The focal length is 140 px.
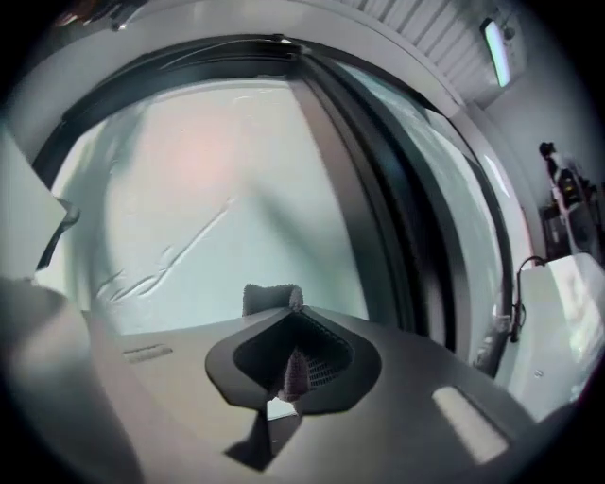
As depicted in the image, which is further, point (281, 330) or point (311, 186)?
point (311, 186)

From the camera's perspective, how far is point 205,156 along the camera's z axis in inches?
6.96

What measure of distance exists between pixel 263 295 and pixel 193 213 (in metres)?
0.137

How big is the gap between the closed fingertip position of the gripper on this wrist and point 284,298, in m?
0.010

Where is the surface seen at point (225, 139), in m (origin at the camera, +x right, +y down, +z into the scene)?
(-0.127, -0.166, 0.193)

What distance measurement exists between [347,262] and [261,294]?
118mm

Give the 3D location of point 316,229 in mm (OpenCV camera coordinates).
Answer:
(18, -13, 185)

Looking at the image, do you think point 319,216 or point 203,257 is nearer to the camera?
point 203,257

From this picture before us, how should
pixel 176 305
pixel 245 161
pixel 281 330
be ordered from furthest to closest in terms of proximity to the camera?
pixel 245 161
pixel 176 305
pixel 281 330

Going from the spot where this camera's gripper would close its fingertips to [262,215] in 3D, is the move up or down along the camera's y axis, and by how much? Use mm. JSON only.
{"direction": "up", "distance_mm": 83}

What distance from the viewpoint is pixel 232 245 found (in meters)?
0.155

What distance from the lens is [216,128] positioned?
195mm

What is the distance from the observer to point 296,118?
0.244 m

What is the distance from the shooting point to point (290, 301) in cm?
10.6

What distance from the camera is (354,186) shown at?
16.8cm

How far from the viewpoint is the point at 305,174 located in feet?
0.677

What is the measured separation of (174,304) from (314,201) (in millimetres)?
218

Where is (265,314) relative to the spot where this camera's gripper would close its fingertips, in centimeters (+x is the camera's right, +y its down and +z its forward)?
(-1.9, 0.0, -1.4)

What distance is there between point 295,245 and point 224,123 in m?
0.260

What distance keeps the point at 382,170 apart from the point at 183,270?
0.247 metres

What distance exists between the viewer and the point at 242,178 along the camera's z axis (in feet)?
0.592

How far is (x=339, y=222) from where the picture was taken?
19.7cm

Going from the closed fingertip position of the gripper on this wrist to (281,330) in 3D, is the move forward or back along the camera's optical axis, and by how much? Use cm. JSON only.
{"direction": "back", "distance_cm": 2.2}

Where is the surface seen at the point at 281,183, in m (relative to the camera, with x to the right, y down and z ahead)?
(-0.029, -0.077, 0.192)

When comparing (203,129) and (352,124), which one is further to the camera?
(203,129)

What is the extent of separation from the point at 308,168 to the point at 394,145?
12.6cm

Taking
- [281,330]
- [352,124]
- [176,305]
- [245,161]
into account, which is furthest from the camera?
[245,161]
